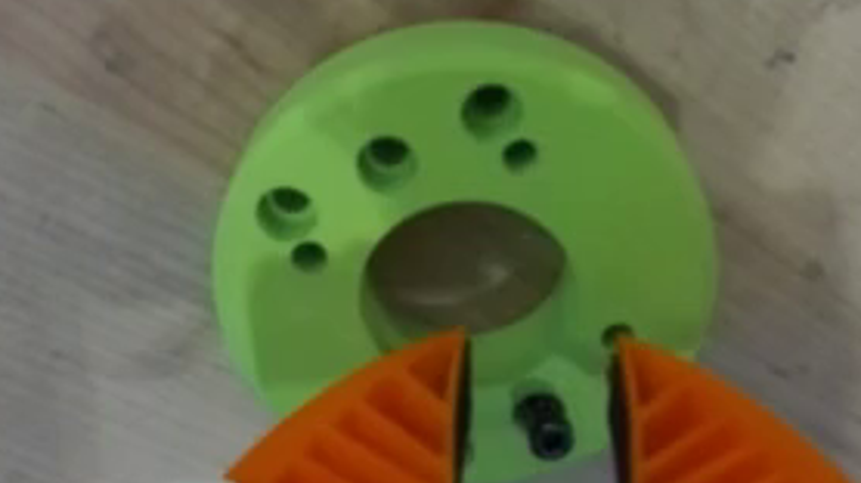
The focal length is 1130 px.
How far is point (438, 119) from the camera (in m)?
0.178
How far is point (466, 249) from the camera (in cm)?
21.5
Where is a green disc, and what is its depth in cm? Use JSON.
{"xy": [441, 181], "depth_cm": 18.4}
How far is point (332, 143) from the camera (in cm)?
17.9
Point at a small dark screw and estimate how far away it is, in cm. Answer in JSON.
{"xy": [546, 425], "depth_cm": 22.1}
